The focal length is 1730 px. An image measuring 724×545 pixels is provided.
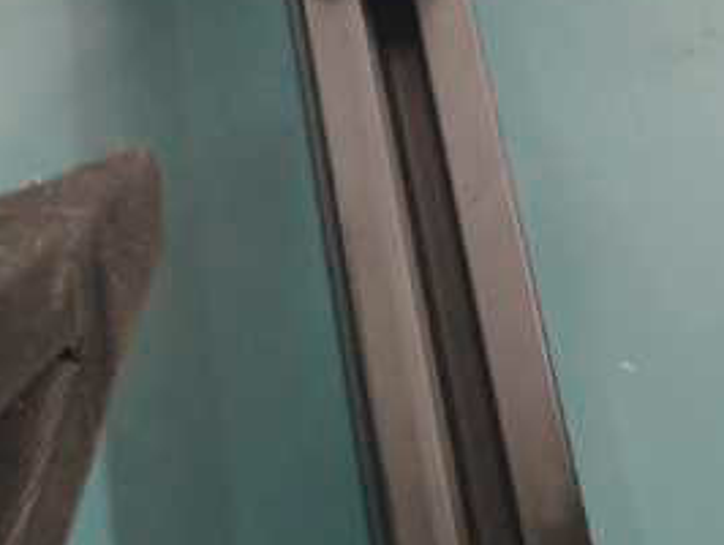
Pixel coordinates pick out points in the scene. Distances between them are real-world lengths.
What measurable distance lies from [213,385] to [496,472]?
50 mm

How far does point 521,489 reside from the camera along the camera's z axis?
6.77 inches

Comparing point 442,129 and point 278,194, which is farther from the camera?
point 278,194

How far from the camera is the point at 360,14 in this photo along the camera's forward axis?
0.197 metres

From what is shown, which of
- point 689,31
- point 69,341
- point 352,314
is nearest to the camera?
point 69,341

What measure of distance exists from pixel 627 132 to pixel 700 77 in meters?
0.015

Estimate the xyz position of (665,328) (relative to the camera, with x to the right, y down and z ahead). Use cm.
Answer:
(3.9, 0.7, 22.2)

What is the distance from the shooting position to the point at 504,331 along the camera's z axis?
180 mm

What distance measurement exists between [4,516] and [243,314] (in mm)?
86

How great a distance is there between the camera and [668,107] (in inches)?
9.33

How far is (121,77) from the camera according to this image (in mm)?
232

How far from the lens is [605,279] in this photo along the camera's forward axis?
224 millimetres

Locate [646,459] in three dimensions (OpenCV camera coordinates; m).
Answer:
(0.035, 0.023, 0.214)

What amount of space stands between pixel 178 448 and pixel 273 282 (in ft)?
0.081

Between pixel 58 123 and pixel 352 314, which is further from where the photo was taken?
pixel 58 123

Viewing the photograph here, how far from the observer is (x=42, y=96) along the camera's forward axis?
23.0 cm

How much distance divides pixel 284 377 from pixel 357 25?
0.150 ft

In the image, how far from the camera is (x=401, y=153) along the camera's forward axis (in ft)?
0.633

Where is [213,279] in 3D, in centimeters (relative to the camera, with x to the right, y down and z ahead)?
(-1.9, 0.1, 22.0)

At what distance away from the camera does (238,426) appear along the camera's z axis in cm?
21.1

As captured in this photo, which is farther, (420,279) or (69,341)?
(420,279)

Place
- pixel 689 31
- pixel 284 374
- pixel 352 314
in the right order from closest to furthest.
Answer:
pixel 352 314, pixel 284 374, pixel 689 31

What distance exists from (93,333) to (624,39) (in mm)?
118
